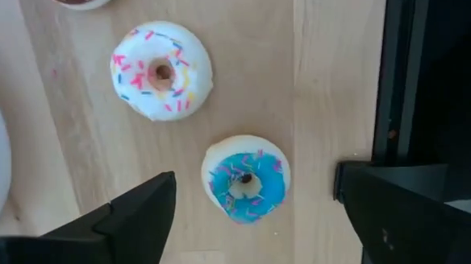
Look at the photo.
Prompt: A stop to keep the black frame rail at (399, 79) from being dragged toward the gripper should go on which side of the black frame rail at (399, 79), right or left, in the camera's view?
Response: left

Prompt: Suppose a robot labels objects in order along a horizontal pass, and the black frame rail at (399, 79) gets an earlier label than the tiny blue donut at (247, 179). Did it start at the left or right?
Response: right

Prompt: After a top-bottom mirror of this image, would the tiny pink-white donut at (162, 70) sit in the right or left half?
Response: left

Prompt: If this image were spun half a turn, would the gripper appear left of the tiny pink-white donut at (162, 70)?
Response: yes

